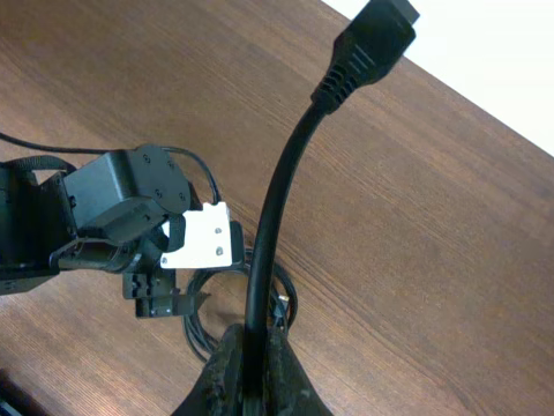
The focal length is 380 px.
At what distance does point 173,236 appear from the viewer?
13.32 inches

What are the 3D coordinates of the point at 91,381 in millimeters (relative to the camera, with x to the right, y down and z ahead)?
(-231, 216, 453)

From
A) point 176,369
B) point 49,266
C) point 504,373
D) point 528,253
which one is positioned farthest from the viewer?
point 528,253

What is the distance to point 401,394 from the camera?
0.504 meters

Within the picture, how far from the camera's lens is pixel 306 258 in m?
0.535

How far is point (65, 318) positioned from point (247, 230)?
0.264 m

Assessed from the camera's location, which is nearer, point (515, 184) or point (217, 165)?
point (217, 165)

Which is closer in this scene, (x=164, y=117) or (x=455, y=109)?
(x=164, y=117)

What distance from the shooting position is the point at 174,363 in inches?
18.60

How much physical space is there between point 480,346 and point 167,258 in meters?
0.457

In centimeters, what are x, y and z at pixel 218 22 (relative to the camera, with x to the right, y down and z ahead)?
(-9.8, -31.1, 62.1)

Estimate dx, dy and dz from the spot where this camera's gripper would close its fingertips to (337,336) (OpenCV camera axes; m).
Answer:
(0.086, 0.140, 0.417)

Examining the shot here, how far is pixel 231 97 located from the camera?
587mm

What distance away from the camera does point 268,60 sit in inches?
24.21

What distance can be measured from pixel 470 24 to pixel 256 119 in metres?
0.338

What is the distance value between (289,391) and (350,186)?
528mm

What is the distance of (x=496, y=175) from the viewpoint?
61.6cm

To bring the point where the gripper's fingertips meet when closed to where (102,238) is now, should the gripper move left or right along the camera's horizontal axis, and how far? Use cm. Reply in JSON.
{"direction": "left", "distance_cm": 12.0}

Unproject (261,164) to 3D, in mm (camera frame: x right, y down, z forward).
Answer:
(-24, -65, 564)

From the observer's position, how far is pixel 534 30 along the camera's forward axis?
1.665 feet

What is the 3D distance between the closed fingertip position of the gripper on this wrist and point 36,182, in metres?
0.249

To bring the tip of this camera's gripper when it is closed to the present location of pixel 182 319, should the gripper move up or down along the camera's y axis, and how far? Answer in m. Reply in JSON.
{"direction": "down", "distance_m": 0.110}

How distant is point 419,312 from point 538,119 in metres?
0.363

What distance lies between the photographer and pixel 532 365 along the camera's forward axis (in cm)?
54.1

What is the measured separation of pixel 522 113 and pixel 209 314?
1.892 feet

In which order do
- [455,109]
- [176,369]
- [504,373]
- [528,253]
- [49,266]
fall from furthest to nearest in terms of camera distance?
[455,109], [528,253], [504,373], [176,369], [49,266]

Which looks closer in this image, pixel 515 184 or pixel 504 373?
pixel 504 373
